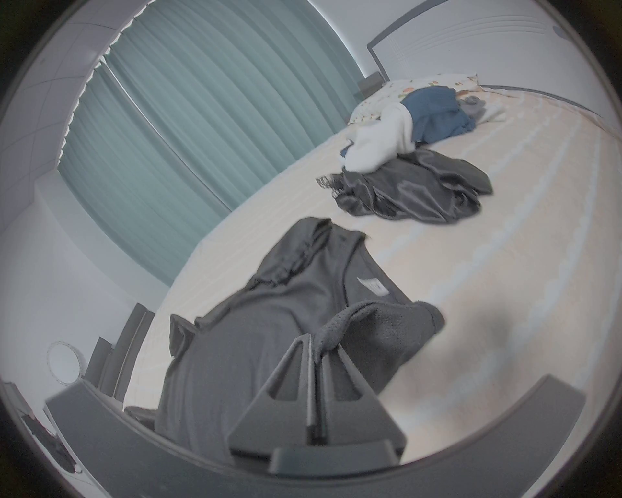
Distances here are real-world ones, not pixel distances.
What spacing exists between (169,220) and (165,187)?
373 millimetres

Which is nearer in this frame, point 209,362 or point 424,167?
point 424,167

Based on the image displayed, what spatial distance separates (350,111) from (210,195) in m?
1.471

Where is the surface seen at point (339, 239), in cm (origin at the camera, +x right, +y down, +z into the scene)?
(4.0, -1.4, 23.3)

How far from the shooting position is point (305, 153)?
132.5cm

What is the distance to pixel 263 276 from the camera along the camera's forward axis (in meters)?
0.269

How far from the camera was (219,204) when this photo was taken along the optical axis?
1470mm

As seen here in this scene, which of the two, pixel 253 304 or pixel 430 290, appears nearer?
pixel 430 290

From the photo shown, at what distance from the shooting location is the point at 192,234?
5.285 feet

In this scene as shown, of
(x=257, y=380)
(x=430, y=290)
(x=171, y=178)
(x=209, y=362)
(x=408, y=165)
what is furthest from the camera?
(x=171, y=178)

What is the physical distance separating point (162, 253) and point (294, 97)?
2.200 m

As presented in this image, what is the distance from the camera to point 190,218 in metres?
1.499

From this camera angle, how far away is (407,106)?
0.732 feet

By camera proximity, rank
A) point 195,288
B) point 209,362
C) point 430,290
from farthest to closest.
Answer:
point 195,288 > point 209,362 > point 430,290

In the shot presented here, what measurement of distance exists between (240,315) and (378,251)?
0.797ft

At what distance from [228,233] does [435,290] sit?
32.56 inches

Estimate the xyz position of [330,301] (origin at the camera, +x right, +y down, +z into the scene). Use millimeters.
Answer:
(22, 57, 180)

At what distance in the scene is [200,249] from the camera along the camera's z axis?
1067mm

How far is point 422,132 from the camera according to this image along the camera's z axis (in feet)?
0.836

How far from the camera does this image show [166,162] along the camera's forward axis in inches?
44.47

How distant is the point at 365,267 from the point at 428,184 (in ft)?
0.419

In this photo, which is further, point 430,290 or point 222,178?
point 222,178

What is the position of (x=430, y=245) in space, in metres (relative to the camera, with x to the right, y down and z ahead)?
(0.131, -0.004, 0.160)
